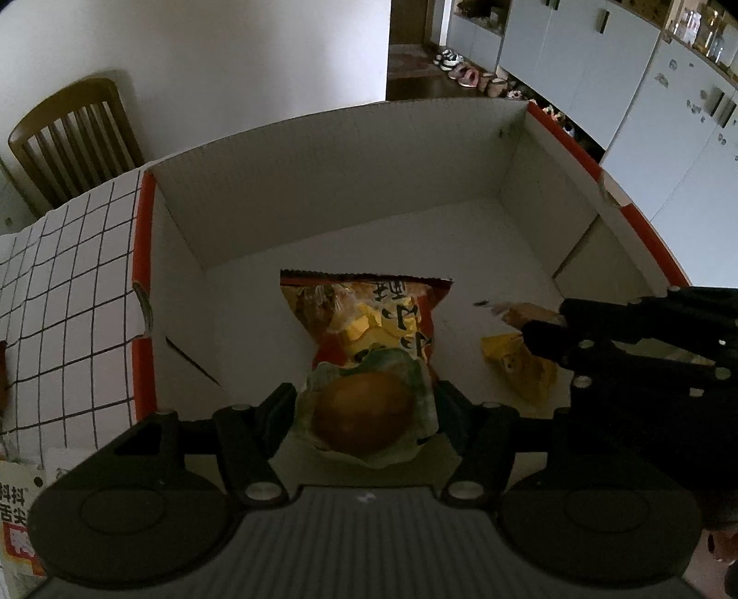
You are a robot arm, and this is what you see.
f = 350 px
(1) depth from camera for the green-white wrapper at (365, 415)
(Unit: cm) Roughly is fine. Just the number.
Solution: 13
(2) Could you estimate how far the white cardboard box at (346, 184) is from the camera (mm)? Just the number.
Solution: 237
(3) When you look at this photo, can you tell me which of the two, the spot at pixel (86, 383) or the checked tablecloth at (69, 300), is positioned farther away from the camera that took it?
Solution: checked tablecloth at (69, 300)
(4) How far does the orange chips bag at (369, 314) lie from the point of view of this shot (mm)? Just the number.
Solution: 170
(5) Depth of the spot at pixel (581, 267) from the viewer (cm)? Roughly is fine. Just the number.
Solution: 22
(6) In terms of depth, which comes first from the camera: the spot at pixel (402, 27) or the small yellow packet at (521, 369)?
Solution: small yellow packet at (521, 369)
